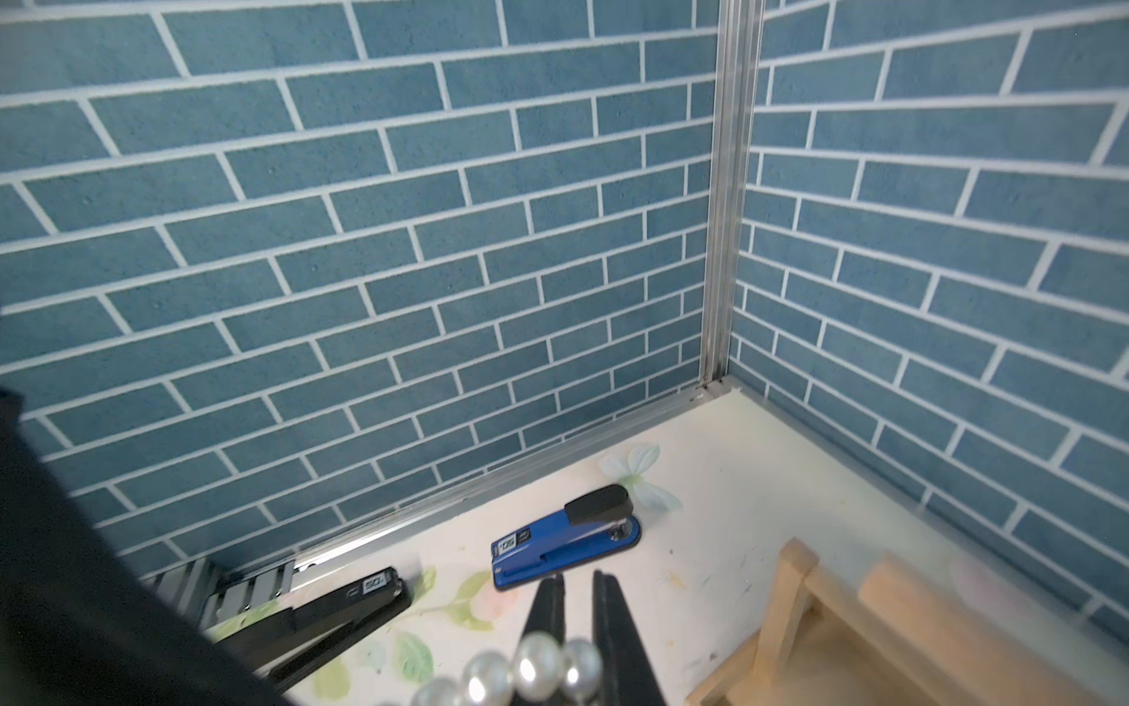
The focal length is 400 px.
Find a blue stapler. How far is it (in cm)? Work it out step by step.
Location: (590, 530)
Edge pixels: (492, 559), (632, 512)
Size in the image = sqrt((632 - 492)^2 + (559 - 512)^2) = 148 px
True size ≈ 14.4 cm
Distance from the camera = focal length * true size / size in the image = 400 * 14.4 / 148 = 38.9 cm
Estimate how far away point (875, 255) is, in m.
0.399
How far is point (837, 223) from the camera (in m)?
0.425
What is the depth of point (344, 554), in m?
0.468
